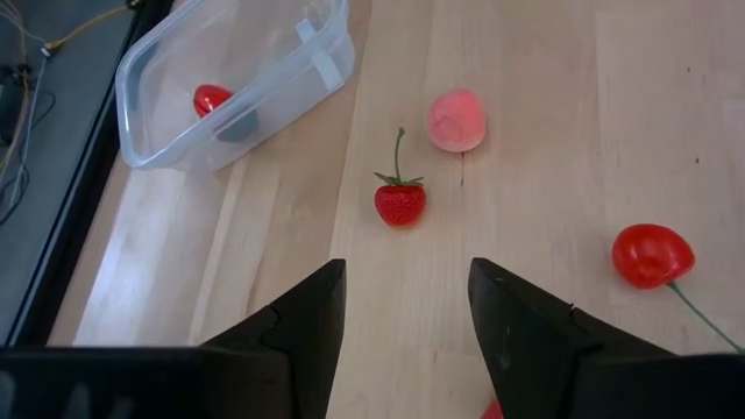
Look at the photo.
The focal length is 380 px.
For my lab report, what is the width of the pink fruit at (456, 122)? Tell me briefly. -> Measured across, the pink fruit at (456, 122) comes to 2.9 cm.
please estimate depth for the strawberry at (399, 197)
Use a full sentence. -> Looking through the camera, the strawberry at (399, 197) is about 19.5 cm away.
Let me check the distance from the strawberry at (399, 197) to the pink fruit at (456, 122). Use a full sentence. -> The distance separating the strawberry at (399, 197) and the pink fruit at (456, 122) is roughly 4.7 cm.
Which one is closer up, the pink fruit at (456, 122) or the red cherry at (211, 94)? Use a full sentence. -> Between the red cherry at (211, 94) and the pink fruit at (456, 122), the nearer to the camera turns out to be the pink fruit.
